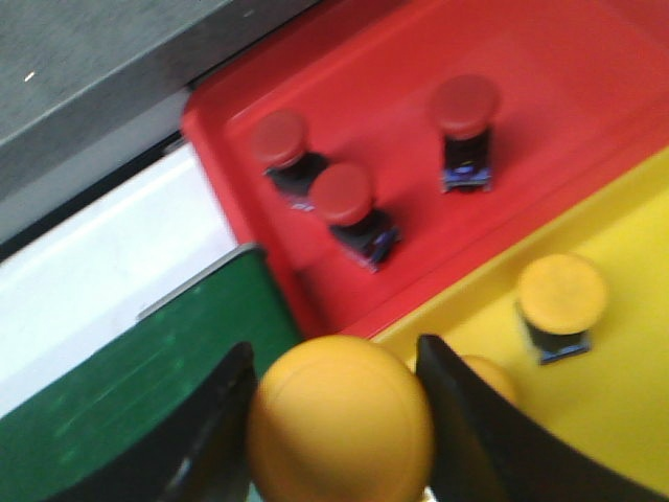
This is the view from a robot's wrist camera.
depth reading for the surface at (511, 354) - 299 mm.
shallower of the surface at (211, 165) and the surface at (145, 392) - The surface at (145, 392).
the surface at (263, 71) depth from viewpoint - 422 mm.
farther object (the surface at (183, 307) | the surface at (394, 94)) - The surface at (394, 94).
